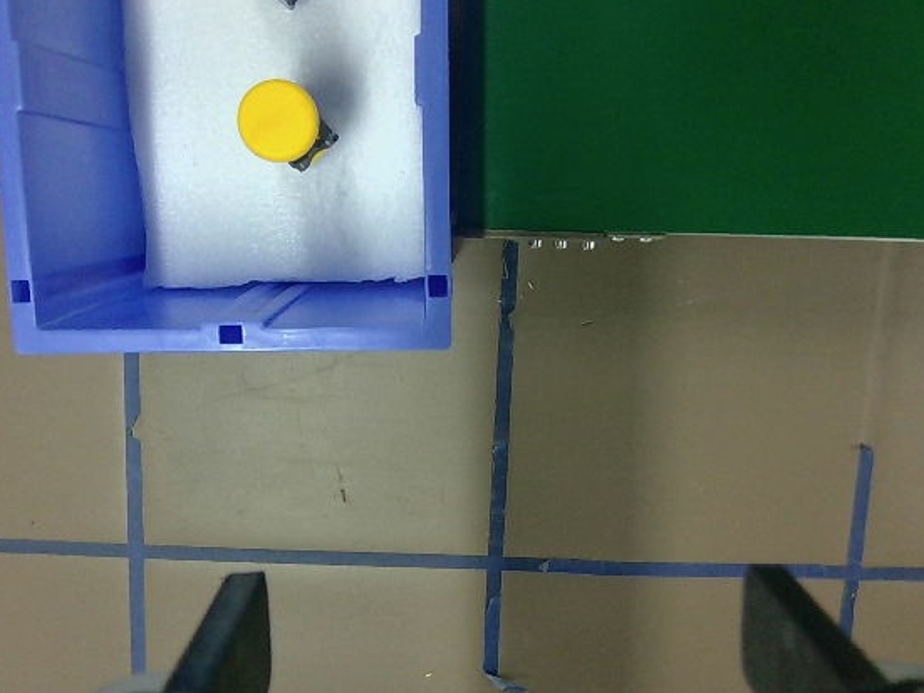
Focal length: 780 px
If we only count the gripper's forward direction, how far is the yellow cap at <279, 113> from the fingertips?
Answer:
22.3 cm
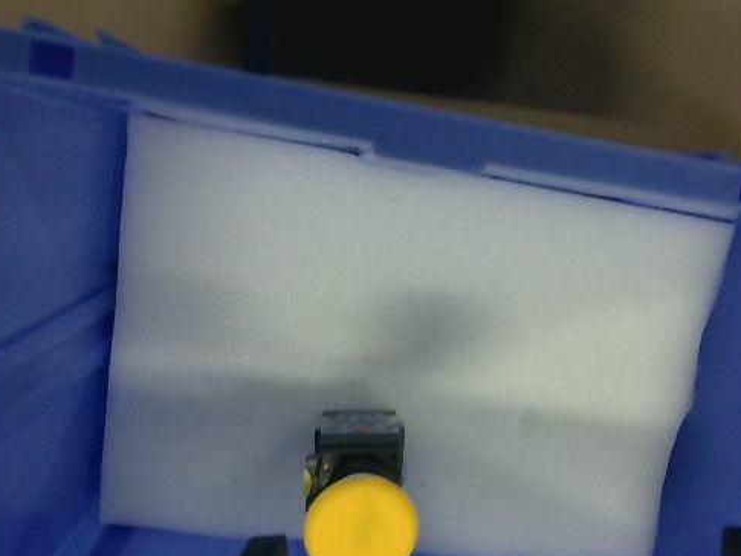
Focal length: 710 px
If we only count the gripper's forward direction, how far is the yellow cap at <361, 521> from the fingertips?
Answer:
7.6 cm
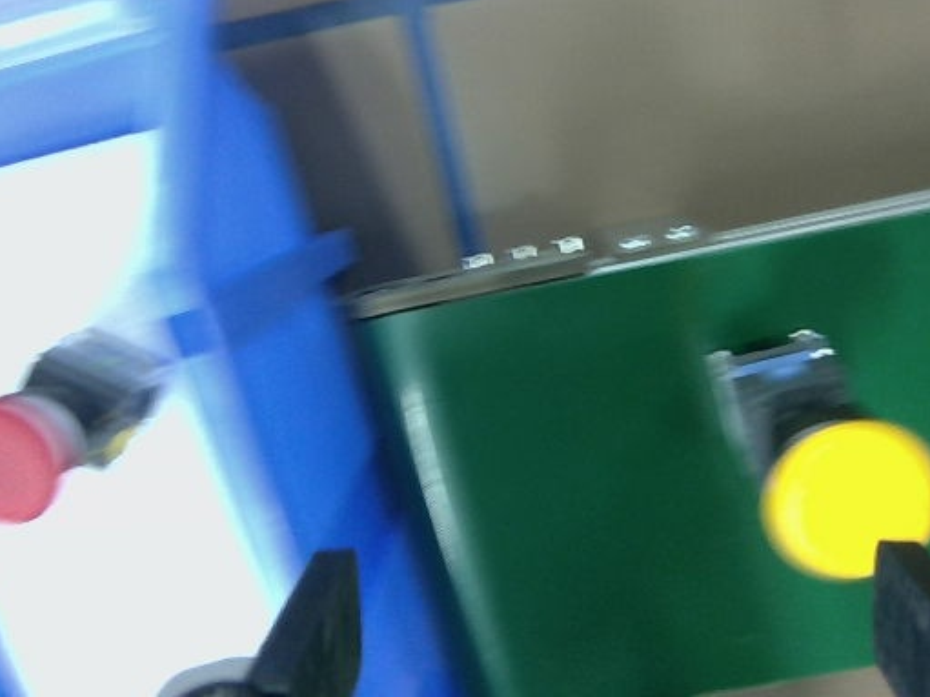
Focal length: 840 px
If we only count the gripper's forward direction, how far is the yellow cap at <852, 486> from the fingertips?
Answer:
6.4 cm
